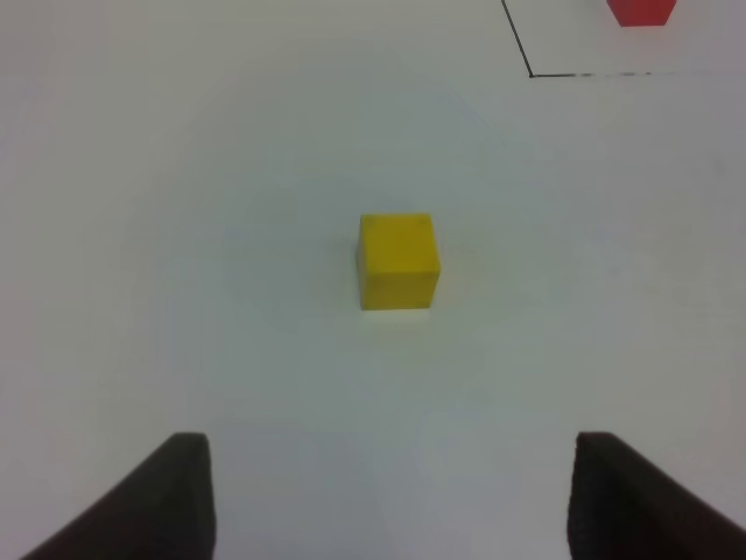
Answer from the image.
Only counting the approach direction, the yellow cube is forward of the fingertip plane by 252 millimeters.
